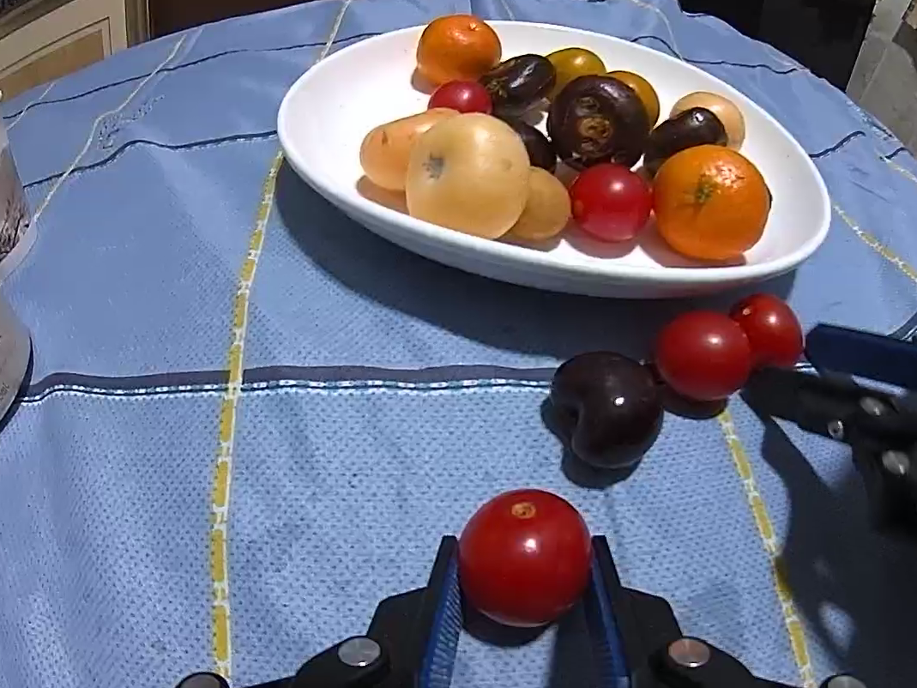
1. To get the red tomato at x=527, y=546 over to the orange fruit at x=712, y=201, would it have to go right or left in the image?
Right
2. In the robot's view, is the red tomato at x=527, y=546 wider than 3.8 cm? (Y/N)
N
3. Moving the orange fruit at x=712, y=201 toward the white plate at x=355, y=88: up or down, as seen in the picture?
Up
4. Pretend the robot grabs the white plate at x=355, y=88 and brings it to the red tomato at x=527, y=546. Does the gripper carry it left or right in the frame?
Right
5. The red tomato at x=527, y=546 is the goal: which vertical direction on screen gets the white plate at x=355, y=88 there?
Down
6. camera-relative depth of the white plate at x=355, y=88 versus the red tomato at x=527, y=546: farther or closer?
Farther
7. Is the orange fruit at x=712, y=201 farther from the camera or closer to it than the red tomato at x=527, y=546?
Farther
